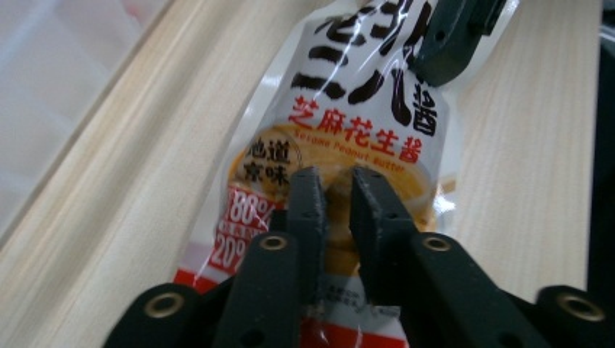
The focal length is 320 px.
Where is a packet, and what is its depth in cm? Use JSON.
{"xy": [348, 112], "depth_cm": 11.0}
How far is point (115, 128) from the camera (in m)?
0.137
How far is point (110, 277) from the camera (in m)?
0.118
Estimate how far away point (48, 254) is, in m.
0.118
